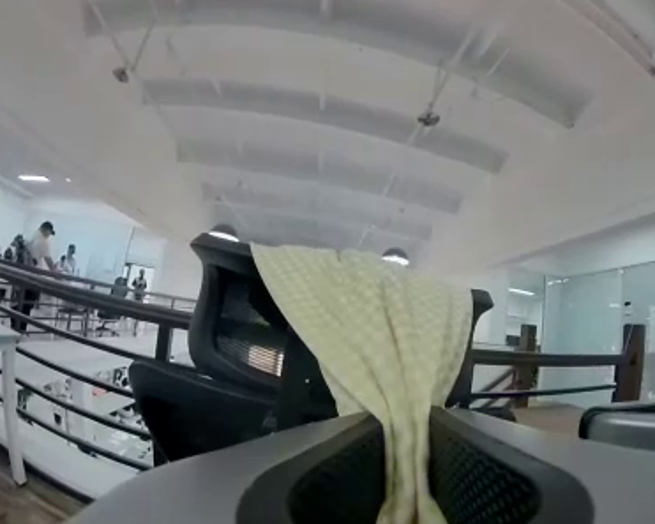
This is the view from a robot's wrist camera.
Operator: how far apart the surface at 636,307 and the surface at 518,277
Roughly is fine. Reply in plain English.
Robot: It's about 7 ft.
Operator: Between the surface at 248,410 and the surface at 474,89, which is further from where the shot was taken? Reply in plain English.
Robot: The surface at 474,89, by depth.
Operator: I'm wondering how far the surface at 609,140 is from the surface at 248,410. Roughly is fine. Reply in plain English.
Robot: About 11 ft.
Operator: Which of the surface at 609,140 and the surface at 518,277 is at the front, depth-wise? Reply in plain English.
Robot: Closer: the surface at 609,140
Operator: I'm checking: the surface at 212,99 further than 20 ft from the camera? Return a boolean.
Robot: False
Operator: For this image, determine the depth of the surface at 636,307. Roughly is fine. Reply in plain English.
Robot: Close to 7 ft.
